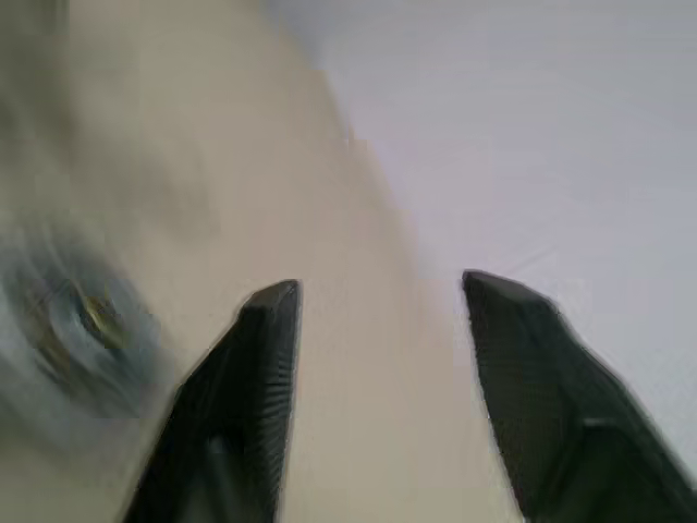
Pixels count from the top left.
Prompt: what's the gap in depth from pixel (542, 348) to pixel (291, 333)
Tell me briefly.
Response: About 2.3 centimeters further away.

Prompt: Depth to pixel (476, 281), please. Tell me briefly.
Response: 9.4 centimeters, roughly.

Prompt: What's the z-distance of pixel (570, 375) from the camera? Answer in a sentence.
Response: The depth is 6.4 centimeters.

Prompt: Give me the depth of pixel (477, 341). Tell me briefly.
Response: About 9.2 centimeters.

